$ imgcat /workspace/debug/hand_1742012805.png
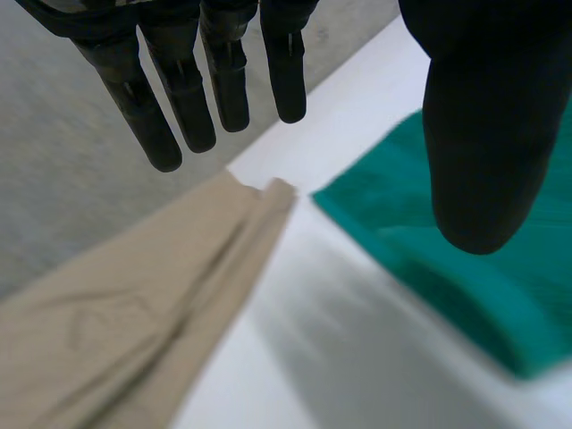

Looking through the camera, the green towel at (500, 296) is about 19.5 cm away.
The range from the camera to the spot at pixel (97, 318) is 34.3 cm.
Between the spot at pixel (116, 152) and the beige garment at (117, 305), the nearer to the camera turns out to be the beige garment at (117, 305).
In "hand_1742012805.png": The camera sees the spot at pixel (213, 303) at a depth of 33.1 cm.
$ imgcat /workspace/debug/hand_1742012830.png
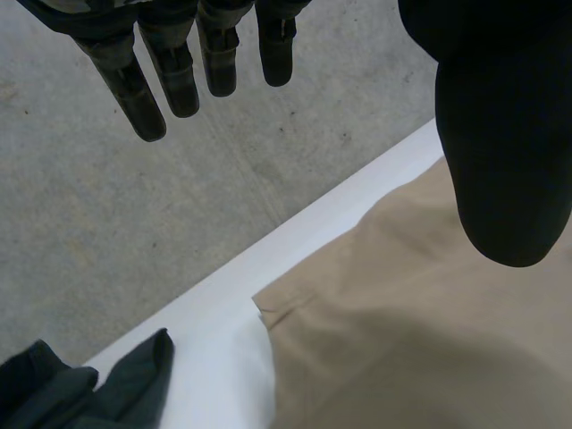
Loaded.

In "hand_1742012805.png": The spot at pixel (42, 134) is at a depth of 55.0 cm.
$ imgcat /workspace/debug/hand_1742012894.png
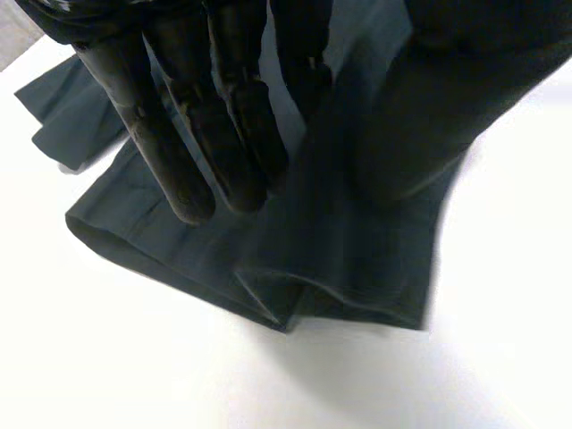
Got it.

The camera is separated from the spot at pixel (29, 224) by 28.8 cm.
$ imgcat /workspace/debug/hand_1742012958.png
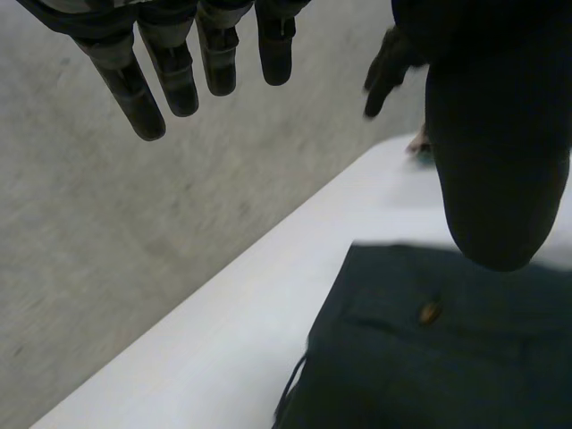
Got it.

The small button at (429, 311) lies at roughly 31.8 cm from the camera.
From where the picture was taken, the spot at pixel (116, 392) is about 46.4 cm away.
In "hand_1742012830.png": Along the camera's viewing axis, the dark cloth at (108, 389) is 32.9 cm out.
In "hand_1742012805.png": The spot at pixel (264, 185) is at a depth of 49.5 cm.
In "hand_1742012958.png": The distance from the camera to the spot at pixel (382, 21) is 95.5 cm.
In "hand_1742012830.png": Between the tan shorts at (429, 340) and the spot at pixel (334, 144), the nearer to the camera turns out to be the tan shorts at (429, 340).
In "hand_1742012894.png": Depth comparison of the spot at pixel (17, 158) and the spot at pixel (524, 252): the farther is the spot at pixel (17, 158).
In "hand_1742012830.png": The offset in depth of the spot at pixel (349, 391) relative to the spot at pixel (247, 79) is -43.0 cm.
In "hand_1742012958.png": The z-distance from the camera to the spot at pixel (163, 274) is 61.4 cm.
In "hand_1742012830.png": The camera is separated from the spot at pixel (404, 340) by 21.7 cm.
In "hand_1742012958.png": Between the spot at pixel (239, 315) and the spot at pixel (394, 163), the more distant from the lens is the spot at pixel (394, 163).
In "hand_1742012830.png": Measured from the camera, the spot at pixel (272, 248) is 55.6 cm away.
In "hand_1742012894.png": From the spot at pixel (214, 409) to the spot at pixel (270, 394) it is 3.2 cm.
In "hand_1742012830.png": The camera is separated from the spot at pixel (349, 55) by 70.5 cm.
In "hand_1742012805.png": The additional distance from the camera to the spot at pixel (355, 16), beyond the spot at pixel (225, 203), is 29.5 cm.
